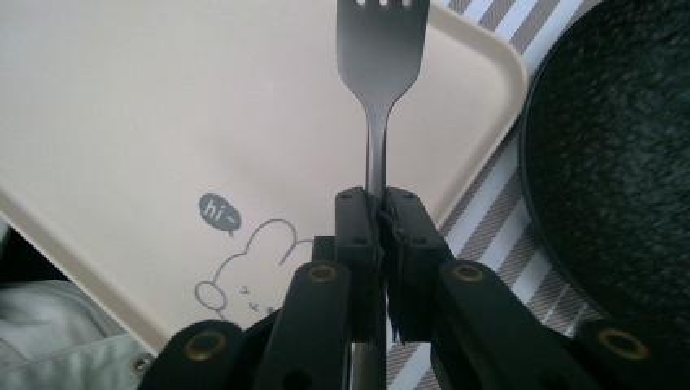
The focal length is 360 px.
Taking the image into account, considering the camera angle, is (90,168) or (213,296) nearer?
(213,296)

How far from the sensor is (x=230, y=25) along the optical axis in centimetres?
24.2

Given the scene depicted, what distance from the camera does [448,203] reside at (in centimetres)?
20.4

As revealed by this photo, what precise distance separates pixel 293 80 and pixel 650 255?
0.224 meters

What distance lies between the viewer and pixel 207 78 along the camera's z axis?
239mm

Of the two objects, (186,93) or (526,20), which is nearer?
(526,20)

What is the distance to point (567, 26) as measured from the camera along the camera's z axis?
21.5 cm

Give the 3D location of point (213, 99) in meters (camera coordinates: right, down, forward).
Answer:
(-0.087, -0.063, 0.236)

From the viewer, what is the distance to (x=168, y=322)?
8.56 inches

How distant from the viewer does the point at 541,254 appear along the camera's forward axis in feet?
0.654

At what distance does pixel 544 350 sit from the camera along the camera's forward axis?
4.9cm

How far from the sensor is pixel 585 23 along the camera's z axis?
0.630 feet

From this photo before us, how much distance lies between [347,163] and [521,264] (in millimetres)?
116

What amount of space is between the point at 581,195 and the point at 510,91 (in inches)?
2.80

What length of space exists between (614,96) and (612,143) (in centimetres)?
2.6

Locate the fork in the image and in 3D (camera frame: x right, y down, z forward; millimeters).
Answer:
(383, 73), at (11, -36, 105)

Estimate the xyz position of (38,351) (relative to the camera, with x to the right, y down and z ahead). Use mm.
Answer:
(-219, 112, 251)
